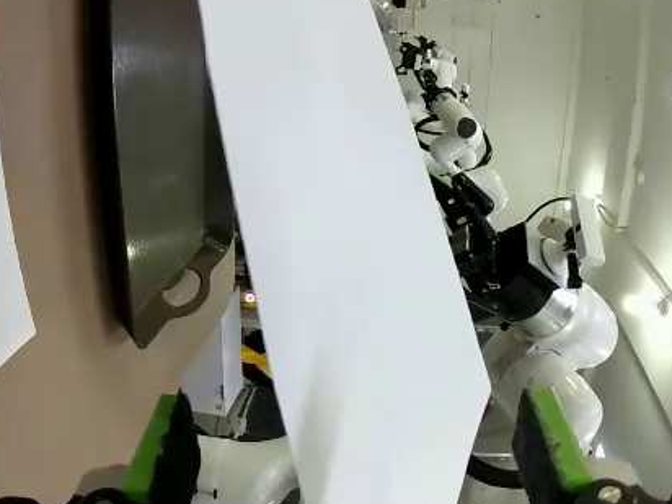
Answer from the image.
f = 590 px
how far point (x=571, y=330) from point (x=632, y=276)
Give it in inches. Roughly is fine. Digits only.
127
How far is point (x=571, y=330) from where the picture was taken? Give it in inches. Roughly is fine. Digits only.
24
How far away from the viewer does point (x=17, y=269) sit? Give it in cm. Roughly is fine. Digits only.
37
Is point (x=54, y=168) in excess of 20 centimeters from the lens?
Yes.
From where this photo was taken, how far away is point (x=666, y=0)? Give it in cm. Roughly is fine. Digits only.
291
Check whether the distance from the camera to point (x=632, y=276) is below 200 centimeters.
No.
